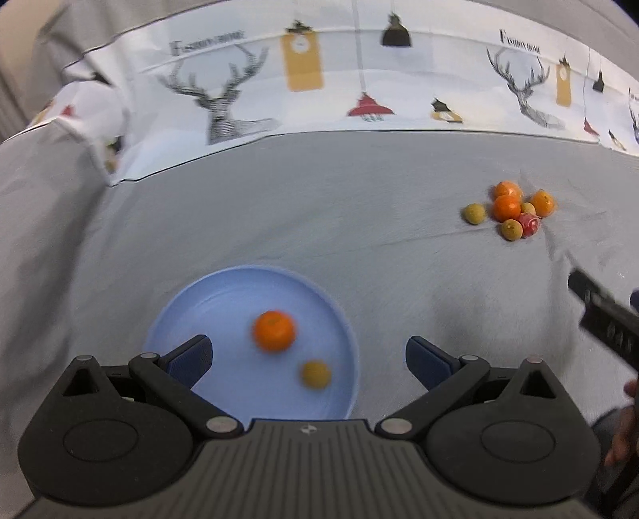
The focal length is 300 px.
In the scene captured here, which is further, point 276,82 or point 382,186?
point 276,82

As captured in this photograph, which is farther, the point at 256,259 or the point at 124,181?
the point at 124,181

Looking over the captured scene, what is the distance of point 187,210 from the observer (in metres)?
0.370

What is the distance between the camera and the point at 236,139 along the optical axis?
1.427 ft

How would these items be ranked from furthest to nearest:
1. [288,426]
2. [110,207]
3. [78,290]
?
[110,207]
[78,290]
[288,426]

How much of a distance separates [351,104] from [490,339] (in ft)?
1.381

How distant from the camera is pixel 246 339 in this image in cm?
27.3

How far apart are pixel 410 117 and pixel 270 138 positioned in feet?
0.785

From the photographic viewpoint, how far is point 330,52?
1.356 feet

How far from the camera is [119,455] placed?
0.138 feet

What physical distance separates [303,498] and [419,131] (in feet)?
1.619

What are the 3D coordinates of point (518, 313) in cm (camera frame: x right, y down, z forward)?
(22.5, 5.0, 26.7)

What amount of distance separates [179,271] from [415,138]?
15.26 inches

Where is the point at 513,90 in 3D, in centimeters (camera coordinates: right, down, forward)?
(43.1, -37.7, 44.3)

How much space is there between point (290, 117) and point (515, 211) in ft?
1.237

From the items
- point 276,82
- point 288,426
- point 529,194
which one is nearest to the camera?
point 288,426

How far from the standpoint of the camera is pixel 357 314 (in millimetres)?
285

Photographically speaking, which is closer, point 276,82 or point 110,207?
point 110,207

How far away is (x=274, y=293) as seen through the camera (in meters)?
0.289

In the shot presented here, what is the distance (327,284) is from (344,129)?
267 millimetres

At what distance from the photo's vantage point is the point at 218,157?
0.419 metres

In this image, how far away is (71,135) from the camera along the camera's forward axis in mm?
296

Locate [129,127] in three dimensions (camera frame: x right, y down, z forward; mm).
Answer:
(-334, -256, 427)
